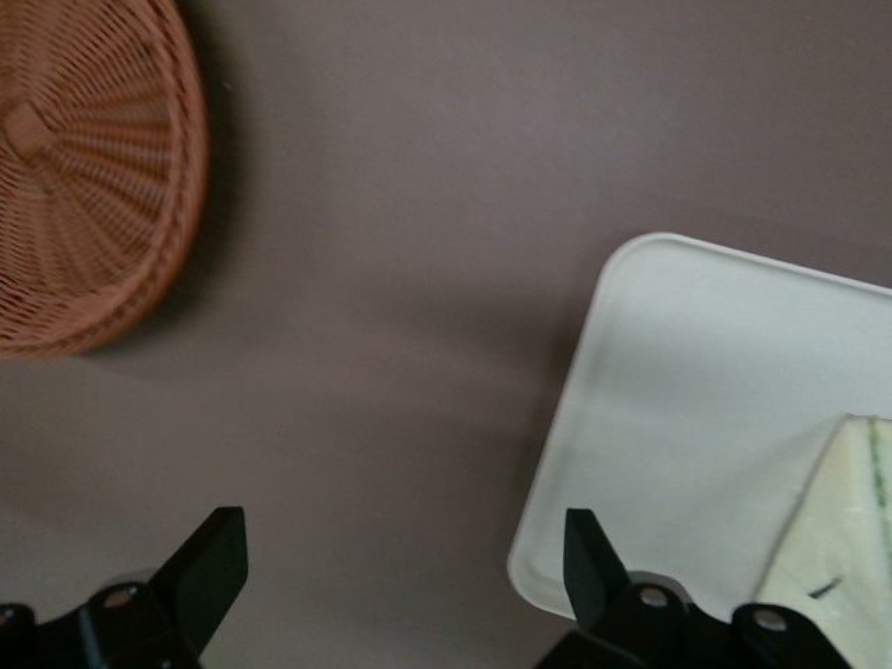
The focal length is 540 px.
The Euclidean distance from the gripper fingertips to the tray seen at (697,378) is 23.4 centimeters.
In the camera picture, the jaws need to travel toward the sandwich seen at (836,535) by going down.
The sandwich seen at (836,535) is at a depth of 33.6 centimeters.
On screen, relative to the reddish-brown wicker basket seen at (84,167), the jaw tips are lower.
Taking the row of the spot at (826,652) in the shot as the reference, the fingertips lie above it.
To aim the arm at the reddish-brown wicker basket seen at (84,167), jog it 22.7 centimeters to the left and 13.3 centimeters up.
